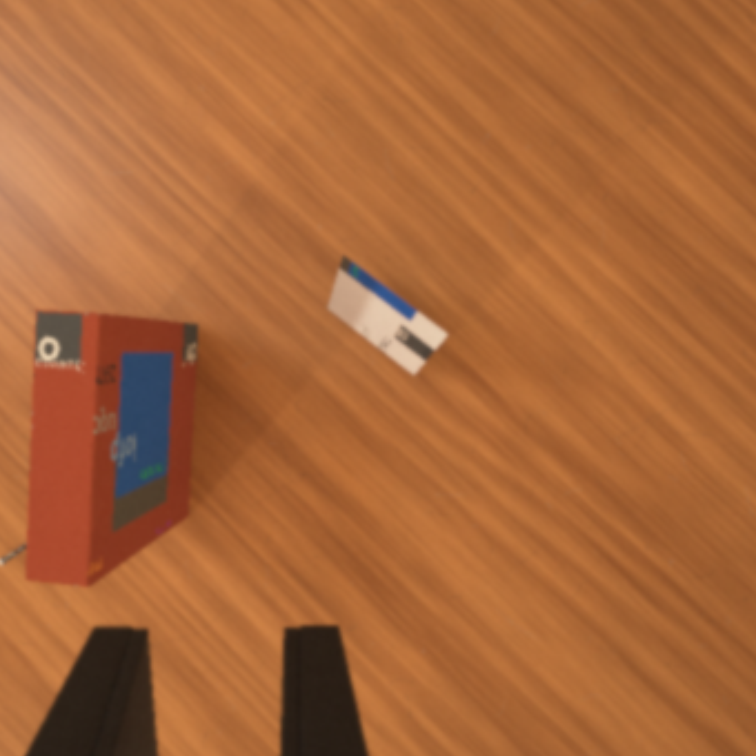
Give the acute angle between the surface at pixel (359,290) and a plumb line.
About 19°

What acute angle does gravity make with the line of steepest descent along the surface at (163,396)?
About 0°

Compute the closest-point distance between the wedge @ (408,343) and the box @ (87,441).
About 7.3cm

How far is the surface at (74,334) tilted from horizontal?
About 0°

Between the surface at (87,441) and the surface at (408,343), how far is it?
About 16.8cm

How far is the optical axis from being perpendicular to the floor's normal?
About 86°

